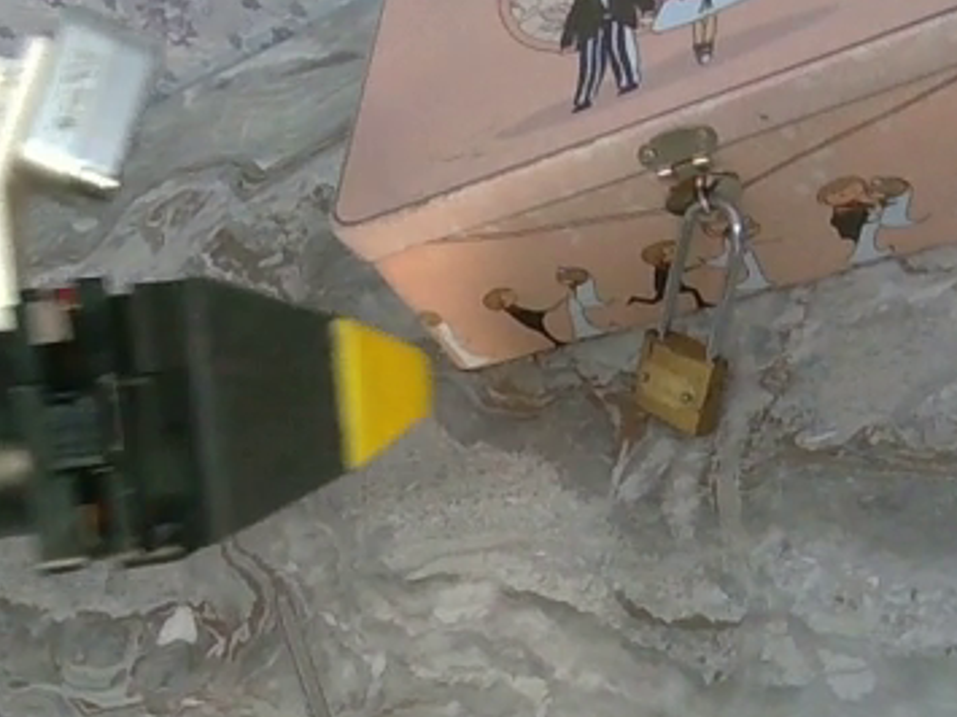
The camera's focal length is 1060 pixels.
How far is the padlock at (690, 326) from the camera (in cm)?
32.5
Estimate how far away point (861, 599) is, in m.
0.28
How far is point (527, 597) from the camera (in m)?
0.35
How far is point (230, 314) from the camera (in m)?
0.23
